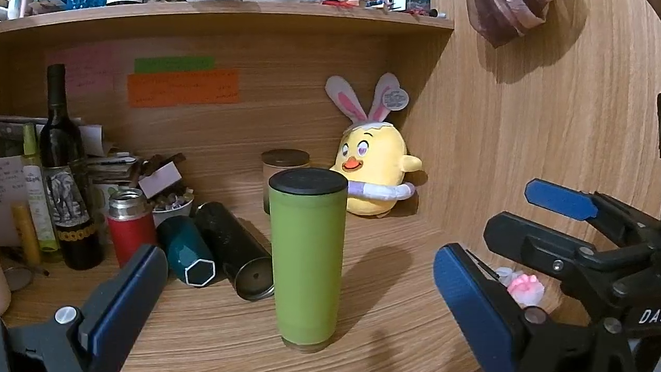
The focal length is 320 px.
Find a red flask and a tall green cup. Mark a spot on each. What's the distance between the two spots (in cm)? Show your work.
Red flask: pixel (132, 230), depth ≈ 34.0 cm
Tall green cup: pixel (308, 259), depth ≈ 25.3 cm
Gap in the image plane ≈ 20.7 cm
Depth gap = 34.0 - 25.3 = 8.7 cm
Distance = sqrt(gap in the image plane^2 + depth gap^2) = sqrt(20.7^2 + 8.7^2) = 22.5 cm
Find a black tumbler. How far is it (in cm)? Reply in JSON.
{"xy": [236, 249], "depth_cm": 38.3}
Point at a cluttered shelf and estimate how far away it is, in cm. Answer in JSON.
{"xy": [217, 12], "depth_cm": 35.4}
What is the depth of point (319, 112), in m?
0.67
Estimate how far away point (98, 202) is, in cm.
43.8
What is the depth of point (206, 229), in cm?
44.5
